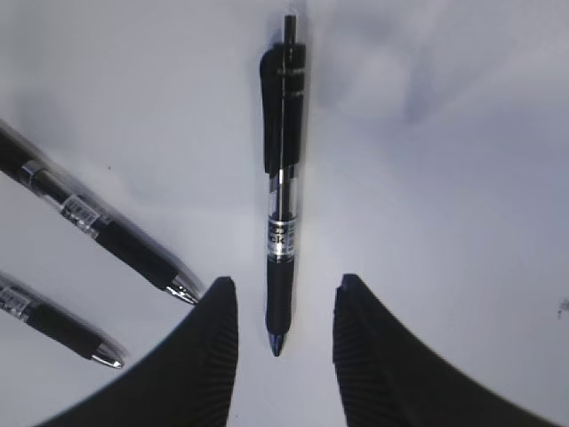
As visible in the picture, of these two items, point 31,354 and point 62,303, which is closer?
point 62,303

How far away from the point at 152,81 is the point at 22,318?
14.8cm

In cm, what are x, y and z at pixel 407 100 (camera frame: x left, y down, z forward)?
(-4.2, -3.3, 15.2)

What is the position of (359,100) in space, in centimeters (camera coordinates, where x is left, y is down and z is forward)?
(-2.6, -3.4, 15.5)

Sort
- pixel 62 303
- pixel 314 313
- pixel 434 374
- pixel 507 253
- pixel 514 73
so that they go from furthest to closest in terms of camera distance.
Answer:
1. pixel 62 303
2. pixel 314 313
3. pixel 507 253
4. pixel 514 73
5. pixel 434 374

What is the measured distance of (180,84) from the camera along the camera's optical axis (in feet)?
0.549

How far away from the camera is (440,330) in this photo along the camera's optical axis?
0.188m

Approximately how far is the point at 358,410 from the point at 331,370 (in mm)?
125

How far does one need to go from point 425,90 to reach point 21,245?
0.202 metres

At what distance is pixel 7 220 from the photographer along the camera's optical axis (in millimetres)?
214

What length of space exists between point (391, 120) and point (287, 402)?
0.506 ft

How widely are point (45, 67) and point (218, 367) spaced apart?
0.147 metres

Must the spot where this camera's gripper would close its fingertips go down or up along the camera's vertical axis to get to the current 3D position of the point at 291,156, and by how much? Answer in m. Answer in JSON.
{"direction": "up", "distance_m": 0.040}

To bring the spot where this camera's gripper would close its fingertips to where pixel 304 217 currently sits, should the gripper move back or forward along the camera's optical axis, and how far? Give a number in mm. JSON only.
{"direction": "forward", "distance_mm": 58}

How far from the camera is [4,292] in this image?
22.6 centimetres

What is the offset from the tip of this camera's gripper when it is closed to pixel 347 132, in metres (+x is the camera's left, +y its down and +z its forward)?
(-0.024, -0.049, 0.040)

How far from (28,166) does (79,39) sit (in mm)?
61

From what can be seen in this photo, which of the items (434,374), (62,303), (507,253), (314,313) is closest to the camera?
(434,374)

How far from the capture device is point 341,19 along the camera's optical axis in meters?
0.146

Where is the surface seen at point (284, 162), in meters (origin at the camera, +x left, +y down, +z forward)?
(0.001, -0.013, 0.162)

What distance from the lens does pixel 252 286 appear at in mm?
200

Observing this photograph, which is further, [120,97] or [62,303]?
[62,303]

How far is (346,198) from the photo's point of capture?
0.172 m

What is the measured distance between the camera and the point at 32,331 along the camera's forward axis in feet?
0.802

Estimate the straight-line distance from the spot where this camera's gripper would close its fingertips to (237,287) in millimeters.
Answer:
85

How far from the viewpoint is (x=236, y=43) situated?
0.157 metres

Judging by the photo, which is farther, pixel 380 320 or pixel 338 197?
pixel 338 197
